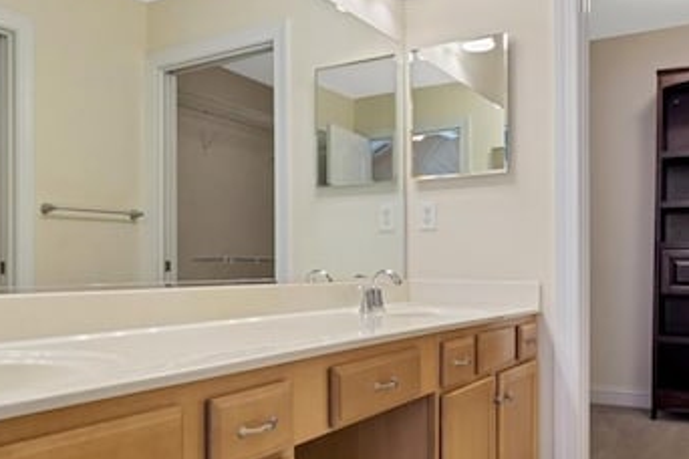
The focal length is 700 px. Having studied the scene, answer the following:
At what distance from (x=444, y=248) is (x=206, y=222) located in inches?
51.6

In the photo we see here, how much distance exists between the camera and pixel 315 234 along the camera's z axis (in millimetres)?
2478

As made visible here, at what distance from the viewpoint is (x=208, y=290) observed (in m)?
1.91

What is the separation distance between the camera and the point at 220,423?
1.13 metres

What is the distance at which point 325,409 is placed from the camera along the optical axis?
1466 mm

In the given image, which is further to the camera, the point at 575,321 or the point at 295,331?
the point at 575,321

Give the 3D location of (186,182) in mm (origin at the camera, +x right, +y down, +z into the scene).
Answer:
(-433, -129, 1872)

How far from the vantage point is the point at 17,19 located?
1.43 m

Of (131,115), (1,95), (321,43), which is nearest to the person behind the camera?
(1,95)

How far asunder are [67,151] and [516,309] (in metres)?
1.78

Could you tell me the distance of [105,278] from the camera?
1.62 metres

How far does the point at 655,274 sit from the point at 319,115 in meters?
2.80

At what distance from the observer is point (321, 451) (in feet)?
6.88

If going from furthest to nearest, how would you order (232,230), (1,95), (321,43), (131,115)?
(321,43) → (232,230) → (131,115) → (1,95)

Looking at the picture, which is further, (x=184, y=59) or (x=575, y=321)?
(x=575, y=321)

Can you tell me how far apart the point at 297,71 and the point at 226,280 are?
800 millimetres

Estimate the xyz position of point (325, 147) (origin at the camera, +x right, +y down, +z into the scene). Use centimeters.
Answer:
(-8, -30, 258)

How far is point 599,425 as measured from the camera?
417 cm

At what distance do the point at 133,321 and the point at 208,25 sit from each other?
87cm

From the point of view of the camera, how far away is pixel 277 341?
5.73ft

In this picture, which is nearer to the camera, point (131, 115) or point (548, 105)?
point (131, 115)

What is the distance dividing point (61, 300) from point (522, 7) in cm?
218

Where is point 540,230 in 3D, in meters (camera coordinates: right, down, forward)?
(0.73, 0.00, 2.84)
